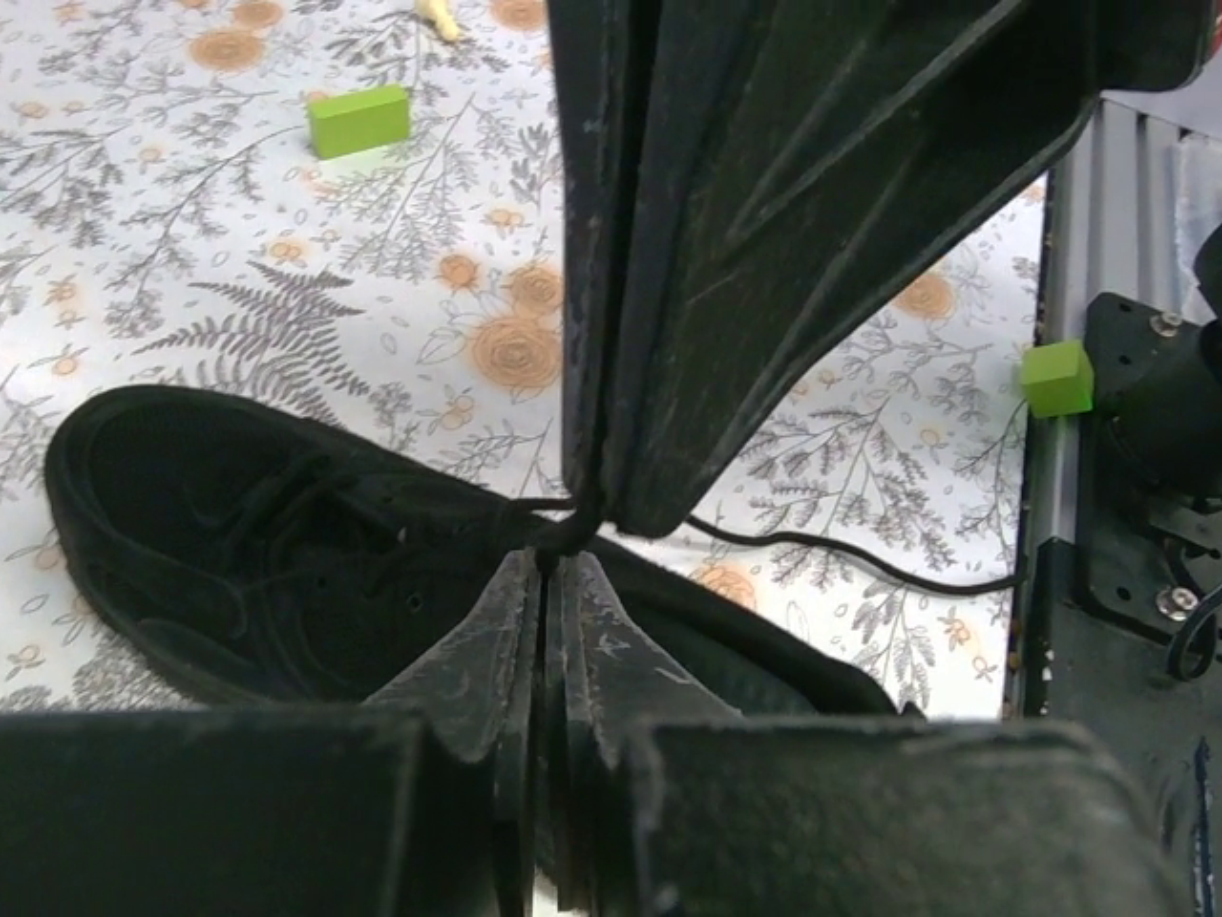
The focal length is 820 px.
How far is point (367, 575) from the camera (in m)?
0.210
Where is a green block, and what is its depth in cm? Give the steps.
Position in the image: (363, 119)
Opposite edges: (312, 132), (407, 111)
Apparent size = sqrt((407 - 312)^2 + (132 - 111)^2) = 97 px
Real size: about 5.0 cm
Depth = focal length * real size / apparent size = 820 * 5.0 / 97 = 42.3 cm
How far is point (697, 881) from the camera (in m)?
0.029
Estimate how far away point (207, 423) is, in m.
0.257
